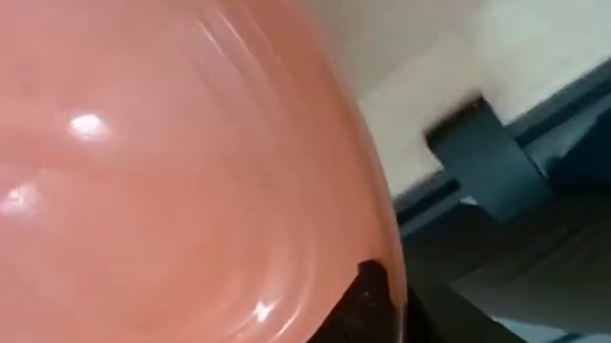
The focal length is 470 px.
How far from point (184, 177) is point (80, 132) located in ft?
0.119

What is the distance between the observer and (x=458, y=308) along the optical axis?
0.075m

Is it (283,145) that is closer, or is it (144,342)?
(283,145)

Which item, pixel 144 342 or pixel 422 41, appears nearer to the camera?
pixel 422 41

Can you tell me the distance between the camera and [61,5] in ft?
0.465

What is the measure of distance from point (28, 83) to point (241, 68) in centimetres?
6.9

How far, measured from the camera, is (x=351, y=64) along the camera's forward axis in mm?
160

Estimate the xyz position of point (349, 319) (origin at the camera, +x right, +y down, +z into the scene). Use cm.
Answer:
(0.7, 2.3, 7.3)

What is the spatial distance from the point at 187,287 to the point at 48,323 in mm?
67

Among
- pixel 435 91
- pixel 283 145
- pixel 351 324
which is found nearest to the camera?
pixel 351 324

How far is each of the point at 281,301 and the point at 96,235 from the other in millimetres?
73

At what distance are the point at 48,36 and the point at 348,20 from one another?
89 millimetres

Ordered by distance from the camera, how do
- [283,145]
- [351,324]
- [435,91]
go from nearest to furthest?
[351,324] < [283,145] < [435,91]

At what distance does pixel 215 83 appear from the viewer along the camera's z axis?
0.144 meters

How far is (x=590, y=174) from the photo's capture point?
192mm

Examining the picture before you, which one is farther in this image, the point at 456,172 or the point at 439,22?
the point at 456,172

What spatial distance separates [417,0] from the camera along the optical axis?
0.148 metres

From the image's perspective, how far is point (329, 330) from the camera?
69mm

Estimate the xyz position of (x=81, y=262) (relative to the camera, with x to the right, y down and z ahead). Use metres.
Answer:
(-0.084, 0.035, 0.181)

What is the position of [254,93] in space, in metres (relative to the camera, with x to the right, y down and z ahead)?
(-0.015, -0.023, 0.141)

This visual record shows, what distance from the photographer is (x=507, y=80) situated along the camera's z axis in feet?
0.537

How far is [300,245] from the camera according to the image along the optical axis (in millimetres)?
149
